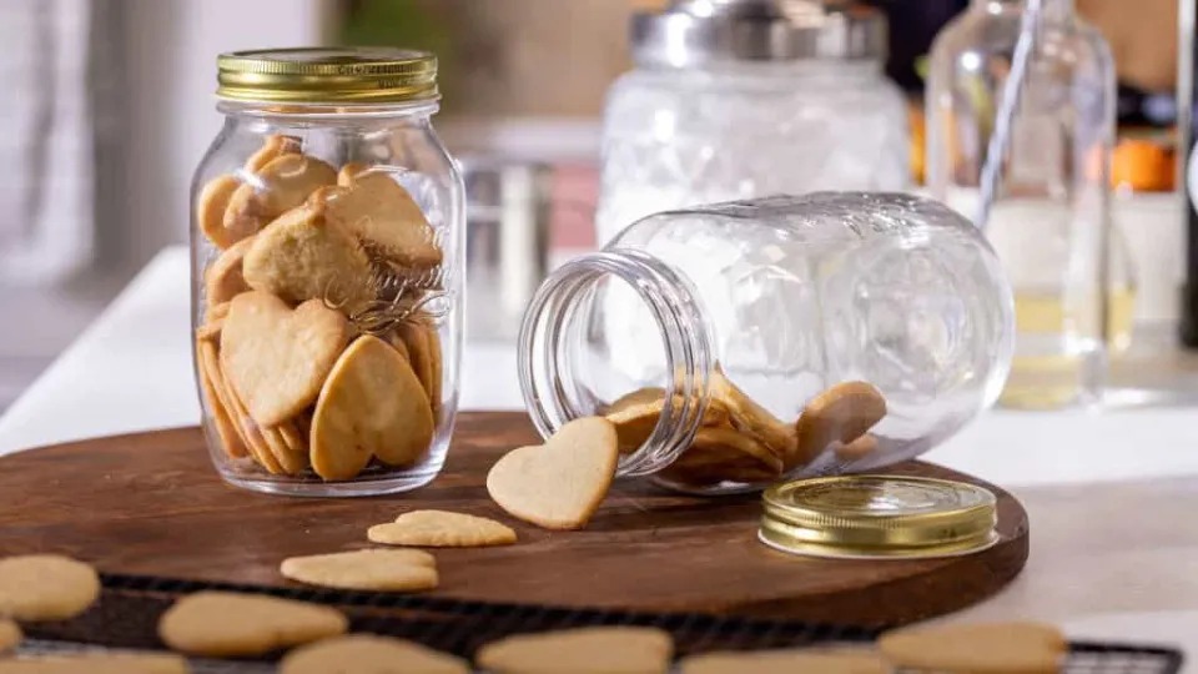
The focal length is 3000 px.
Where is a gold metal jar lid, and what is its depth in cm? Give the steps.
Position in the image: (877, 518)
Opposite edges: (763, 516), (995, 518)
Span in the image = sqrt((995 - 763)^2 + (518 - 516)^2) = 232 px
Real span ≈ 7.7 cm
Distance from the camera = focal length * real span / span in the image = 3000 * 7.7 / 232 = 99.6 cm
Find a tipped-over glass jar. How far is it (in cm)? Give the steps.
Position in the image: (774, 338)
Opposite edges: (523, 365), (1010, 312)
Span in the image = sqrt((1010 - 523)^2 + (365 - 312)^2) = 490 px
Real span ≈ 17.8 cm
Distance from the camera = focal length * real span / span in the image = 3000 * 17.8 / 490 = 109.0 cm
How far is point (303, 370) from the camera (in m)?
1.046
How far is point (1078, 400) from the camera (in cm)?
131.9
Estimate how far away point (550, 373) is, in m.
1.090
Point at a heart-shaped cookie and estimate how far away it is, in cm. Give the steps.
Position in the image: (370, 412)
Opposite edges: (340, 478), (397, 351)
Span in the image = sqrt((397 - 340)^2 + (478 - 351)^2) = 139 px
Real span ≈ 4.9 cm
Distance from the camera = focal length * real span / span in the image = 3000 * 4.9 / 139 = 105.8 cm
